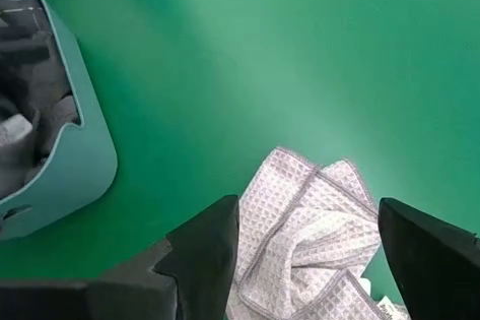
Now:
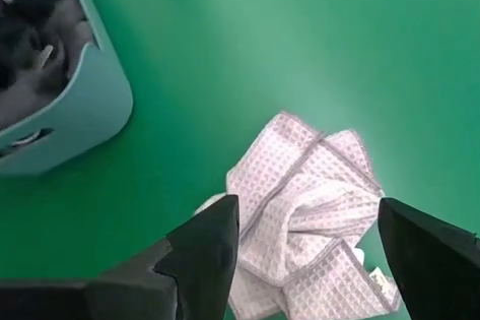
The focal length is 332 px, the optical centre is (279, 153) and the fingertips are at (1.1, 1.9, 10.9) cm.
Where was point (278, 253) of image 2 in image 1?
[283, 290]
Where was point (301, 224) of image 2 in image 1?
[305, 258]
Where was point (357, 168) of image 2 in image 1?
[355, 197]
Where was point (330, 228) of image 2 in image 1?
[333, 260]
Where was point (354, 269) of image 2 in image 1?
[362, 300]
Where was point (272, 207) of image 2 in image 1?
[274, 244]
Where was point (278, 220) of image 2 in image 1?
[281, 257]
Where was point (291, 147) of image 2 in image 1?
[289, 182]
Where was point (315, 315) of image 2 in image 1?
out of view
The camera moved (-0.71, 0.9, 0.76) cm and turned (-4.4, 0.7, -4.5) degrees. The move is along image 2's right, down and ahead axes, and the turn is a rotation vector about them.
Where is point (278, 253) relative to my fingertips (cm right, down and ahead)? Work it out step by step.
Match in image 1: (283, 290)
Lens distortion: small
Corrected for the turn = (283, 290) rotated by (4.4, -0.7, 4.5) degrees = (269, 261)
Disparity in x = 269 - 278 = -9 px, too small to triangulate
Depth ≈ 26.1 cm
Right of the camera = (x - centre x) * depth / focal length = (278 - 279) * 26.1 / 332 = -0.1 cm
Down from the camera = (y - centre y) * depth / focal length = (253 - 153) * 26.1 / 332 = 7.9 cm
From the fingertips = (right, down, depth) - fingertips = (-0.1, 7.9, 26.1) - (1.1, 1.9, 10.9) = (-1.2, 6.0, 15.2) cm
Would the fingertips close on that exact spot? no
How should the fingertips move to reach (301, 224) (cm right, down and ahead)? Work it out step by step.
Match in image 1: (305, 258)
Lens distortion: small
Corrected for the turn = (305, 258) rotated by (4.4, -0.7, 4.5) degrees = (293, 232)
Disparity in x = 293 - 301 = -8 px, too small to triangulate
Depth ≈ 28.8 cm
Right of the camera = (x - centre x) * depth / focal length = (301 - 279) * 28.8 / 332 = 1.9 cm
Down from the camera = (y - centre y) * depth / focal length = (224 - 153) * 28.8 / 332 = 6.2 cm
From the fingertips = (right, down, depth) - fingertips = (1.9, 6.2, 28.8) - (1.1, 1.9, 10.9) = (0.8, 4.3, 17.9) cm
Would the fingertips close on that exact spot? no
